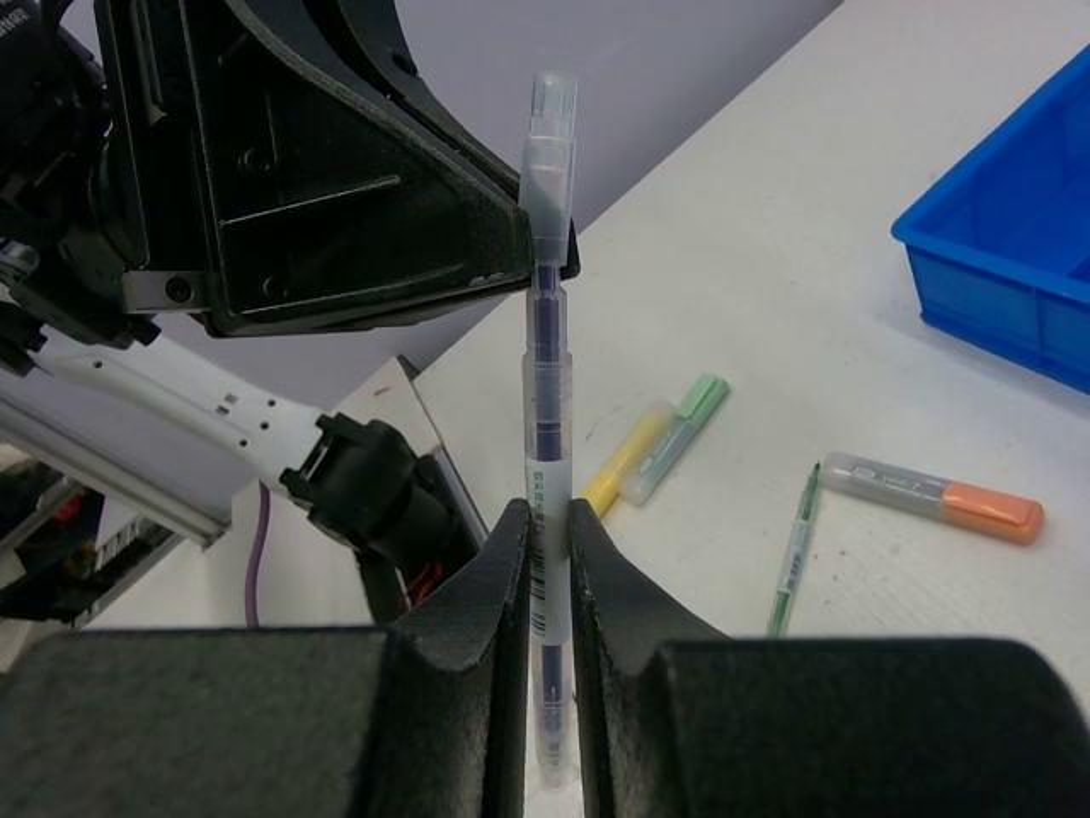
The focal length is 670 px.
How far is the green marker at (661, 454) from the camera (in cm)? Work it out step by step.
Real span ≈ 11.7 cm
Endpoints: (628, 499), (720, 377)
Apparent span = √((720 - 628)² + (499 - 377)²) = 153 px
Depth = focal length · real span / apparent span = 670 · 11.7 / 153 = 51.2 cm
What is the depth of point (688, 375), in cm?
54.5
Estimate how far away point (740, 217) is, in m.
0.63
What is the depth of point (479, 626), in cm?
7.8
